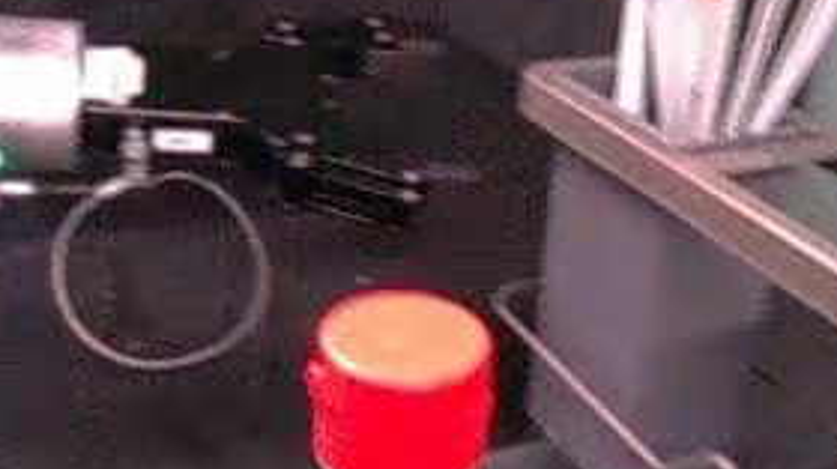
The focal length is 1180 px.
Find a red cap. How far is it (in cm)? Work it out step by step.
Position in the image: (405, 356)
Opposite edges: (312, 392), (491, 392)
Apparent size = 491 − 312 = 179 px
Real size ≈ 2.9 cm
Depth = focal length × real size / apparent size = 1180 × 2.9 / 179 = 19.1 cm
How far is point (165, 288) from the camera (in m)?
0.536
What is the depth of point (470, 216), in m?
0.624
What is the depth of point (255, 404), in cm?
46.1
